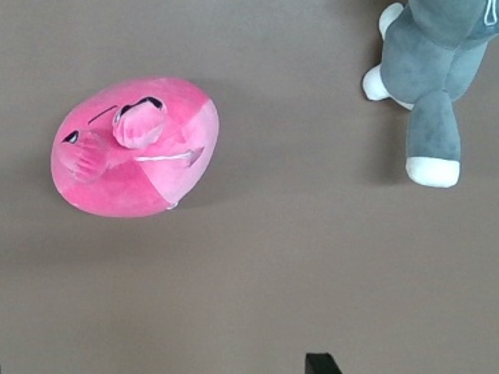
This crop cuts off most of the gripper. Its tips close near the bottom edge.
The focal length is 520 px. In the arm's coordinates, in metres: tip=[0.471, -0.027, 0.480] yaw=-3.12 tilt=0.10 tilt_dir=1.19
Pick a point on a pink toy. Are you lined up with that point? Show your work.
Pink toy: pixel (133, 147)
Spot straight below the gripper: (186, 164)
Gap right in the image ≈ -0.044 m
Gap up in the image ≈ 0.026 m
Image right, in the arm's axes = (cos(yaw), sin(yaw)) = (cos(-3.12), sin(-3.12)) = (-1.000, -0.022)
Image up, in the arm's axes = (-sin(yaw), cos(yaw)) = (0.022, -1.000)
Move = gap right × image right + gap up × image up = -0.044 × (-1.000, -0.022) + 0.026 × (0.022, -1.000) = (0.045, -0.025) m
Target = tip + move = (0.471, -0.027) + (0.045, -0.025) = (0.516, -0.052) m
Length of the move = √(0.045² + (-0.025)²) = 0.051 m
Lined up (within 0.02 m)? 0.051 ≥ 0.02, so no
